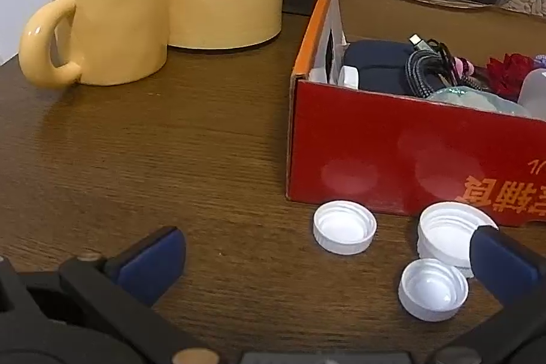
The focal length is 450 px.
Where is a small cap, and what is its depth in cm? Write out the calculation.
Position in the image: (346, 226)
Edge pixels: (313, 227), (376, 227)
Span in the image = 376 − 313 = 63 px
True span ≈ 3.0 cm
Depth = focal length × true span ÷ span in the image = 450 × 3.0 ÷ 63 = 21.4 cm
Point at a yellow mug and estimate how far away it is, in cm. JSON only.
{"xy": [106, 15], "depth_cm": 28.4}
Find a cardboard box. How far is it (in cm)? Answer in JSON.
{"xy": [392, 153], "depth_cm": 20.5}
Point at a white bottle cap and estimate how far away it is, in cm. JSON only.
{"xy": [432, 291], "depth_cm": 17.6}
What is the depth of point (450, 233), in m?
0.20
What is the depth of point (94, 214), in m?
0.20
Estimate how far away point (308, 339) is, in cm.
16.0
